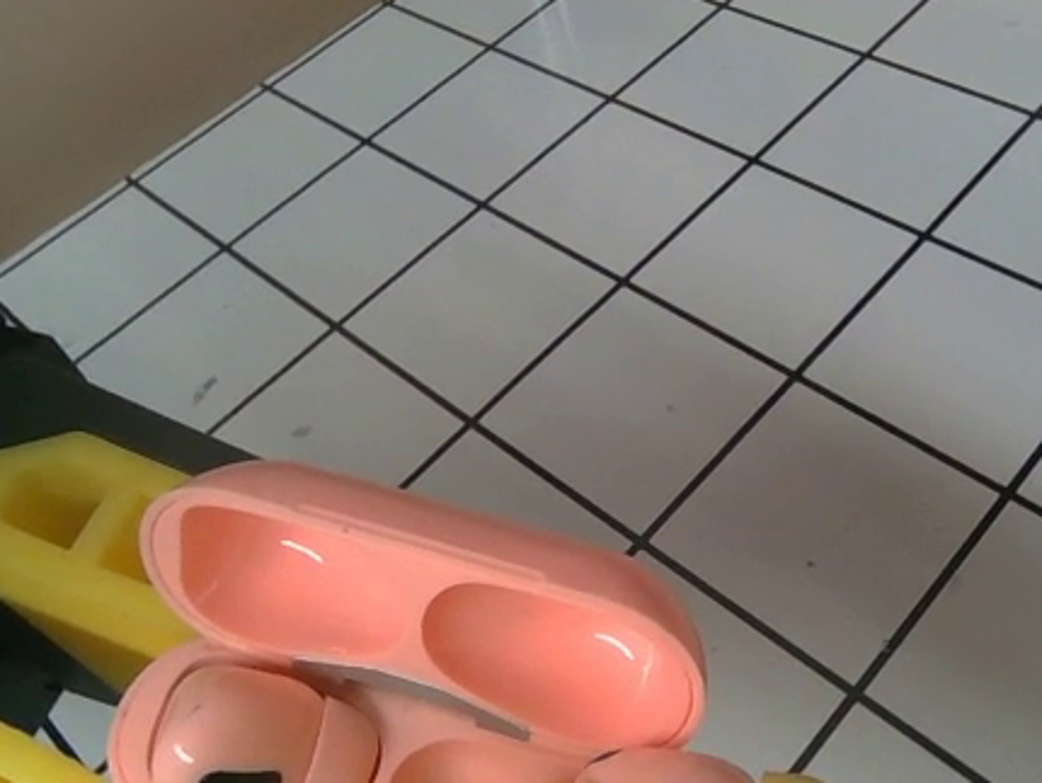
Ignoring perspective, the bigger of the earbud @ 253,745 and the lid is the lid.
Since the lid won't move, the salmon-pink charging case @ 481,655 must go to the left in the image to meet it.
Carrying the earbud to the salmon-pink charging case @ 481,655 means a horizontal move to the right in the frame.
